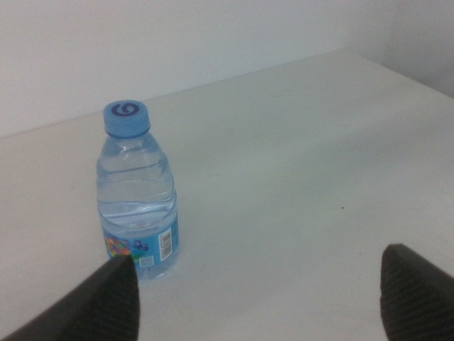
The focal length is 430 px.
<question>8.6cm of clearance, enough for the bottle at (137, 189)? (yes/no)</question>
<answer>yes</answer>
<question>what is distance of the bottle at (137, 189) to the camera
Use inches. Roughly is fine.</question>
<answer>13</answer>
